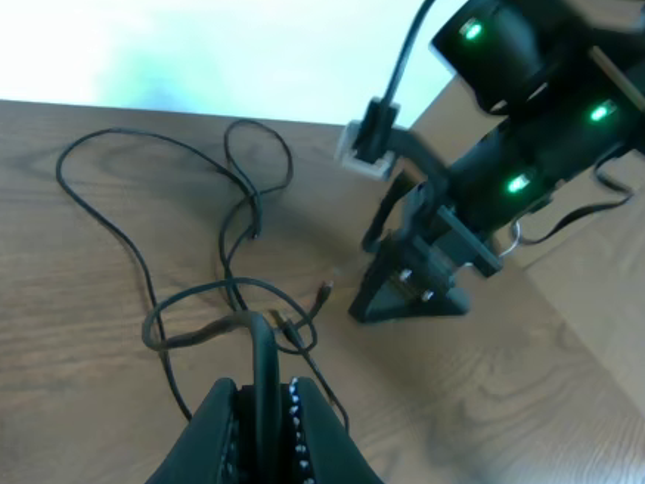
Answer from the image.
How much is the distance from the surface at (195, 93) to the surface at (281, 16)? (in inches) 6.3
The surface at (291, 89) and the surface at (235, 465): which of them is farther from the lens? surface at (291, 89)
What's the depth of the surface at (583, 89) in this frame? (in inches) 11.2
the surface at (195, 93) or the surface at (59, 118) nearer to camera surface at (59, 118)
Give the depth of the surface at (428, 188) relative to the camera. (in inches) 12.9
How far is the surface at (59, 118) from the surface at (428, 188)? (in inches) 18.1
